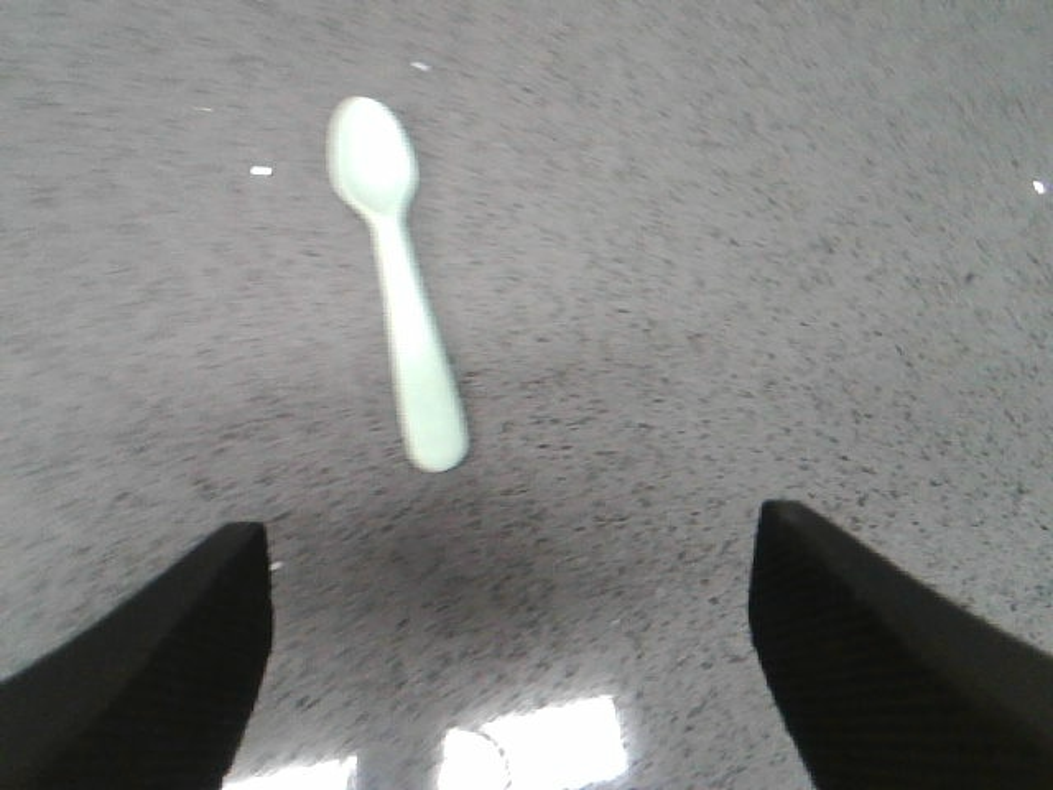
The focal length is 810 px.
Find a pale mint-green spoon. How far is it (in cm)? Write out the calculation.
Position in the image: (371, 157)
Opposite edges: (354, 97), (447, 467)
Size in the image = sqrt((447 - 354)^2 + (467 - 97)^2) = 382 px
Actual size ≈ 16.0 cm
Depth = focal length * actual size / size in the image = 810 * 16.0 / 382 = 33.9 cm
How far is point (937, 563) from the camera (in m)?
0.32
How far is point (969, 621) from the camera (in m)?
0.09
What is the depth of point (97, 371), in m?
0.31
